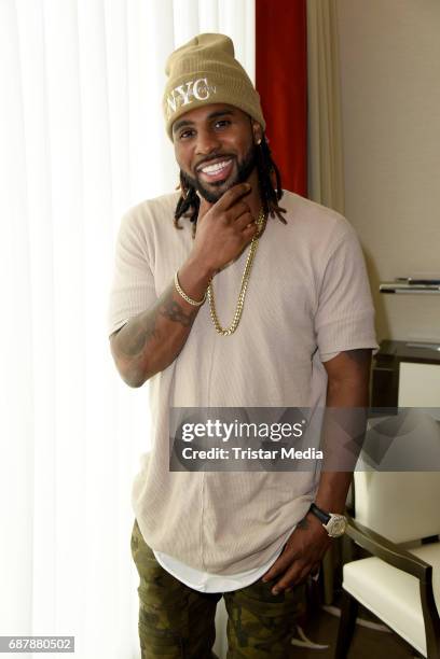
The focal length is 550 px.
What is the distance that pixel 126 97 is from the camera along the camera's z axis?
1.58 meters

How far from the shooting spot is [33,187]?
1362 mm

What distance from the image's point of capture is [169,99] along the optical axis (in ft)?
3.70

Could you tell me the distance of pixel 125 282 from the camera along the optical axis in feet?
3.68

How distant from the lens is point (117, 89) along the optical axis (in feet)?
5.15

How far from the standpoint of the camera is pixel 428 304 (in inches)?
106

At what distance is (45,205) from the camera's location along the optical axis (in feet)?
4.51

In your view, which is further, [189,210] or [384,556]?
[384,556]

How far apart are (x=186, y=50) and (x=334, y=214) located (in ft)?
1.50

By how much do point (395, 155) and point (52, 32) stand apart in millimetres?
1838

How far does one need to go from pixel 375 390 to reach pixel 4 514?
1610 mm

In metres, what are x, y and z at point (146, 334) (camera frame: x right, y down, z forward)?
(-0.14, 0.01, 1.04)

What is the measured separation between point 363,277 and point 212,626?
853mm

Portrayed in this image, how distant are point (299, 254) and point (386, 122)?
6.33 ft

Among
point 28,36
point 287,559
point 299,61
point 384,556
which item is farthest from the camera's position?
point 299,61

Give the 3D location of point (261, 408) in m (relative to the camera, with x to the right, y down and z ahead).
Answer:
(0.08, 0.16, 1.09)

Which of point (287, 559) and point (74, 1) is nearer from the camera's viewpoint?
point (287, 559)

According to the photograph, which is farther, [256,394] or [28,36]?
[28,36]

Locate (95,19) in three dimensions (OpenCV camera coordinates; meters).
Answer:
(-0.33, -0.83, 1.48)

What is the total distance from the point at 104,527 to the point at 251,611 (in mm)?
656

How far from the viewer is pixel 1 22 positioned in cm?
125

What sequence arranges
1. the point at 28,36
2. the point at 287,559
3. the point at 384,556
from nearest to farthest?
1. the point at 287,559
2. the point at 28,36
3. the point at 384,556

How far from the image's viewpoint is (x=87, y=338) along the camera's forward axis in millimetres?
1549
